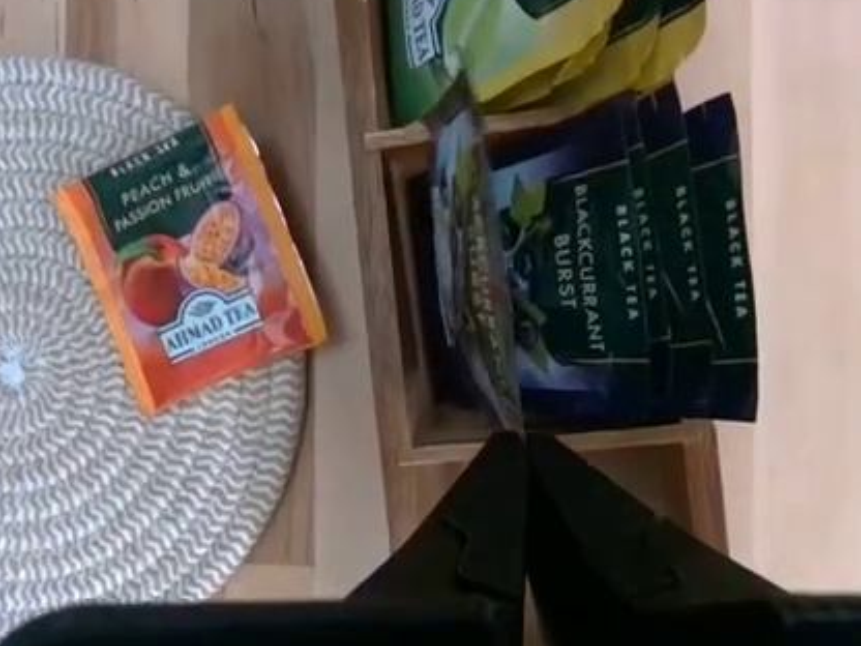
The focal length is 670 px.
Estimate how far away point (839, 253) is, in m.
0.20
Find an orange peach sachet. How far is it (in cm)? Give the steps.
Location: (172, 216)
Opposite edges: (145, 150), (236, 373)
Span in the image = sqrt((236 - 145)**2 + (373 - 150)**2) = 241 px
Real span ~ 7.5 cm
Distance = focal length * real span / span in the image = 670 * 7.5 / 241 = 20.9 cm
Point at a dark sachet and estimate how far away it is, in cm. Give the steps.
Location: (710, 121)
Opposite edges: (710, 101), (737, 419)
Span in the image = sqrt((737 - 710)**2 + (419 - 101)**2) = 319 px
Real span ~ 6.5 cm
Distance = focal length * real span / span in the image = 670 * 6.5 / 319 = 13.7 cm
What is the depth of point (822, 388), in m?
0.20
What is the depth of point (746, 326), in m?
0.13
